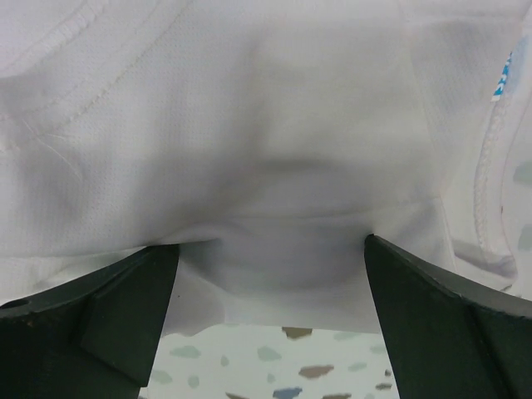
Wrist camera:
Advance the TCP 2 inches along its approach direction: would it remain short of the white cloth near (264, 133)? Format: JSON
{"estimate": false}

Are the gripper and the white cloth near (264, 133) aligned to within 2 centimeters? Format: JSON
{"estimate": false}

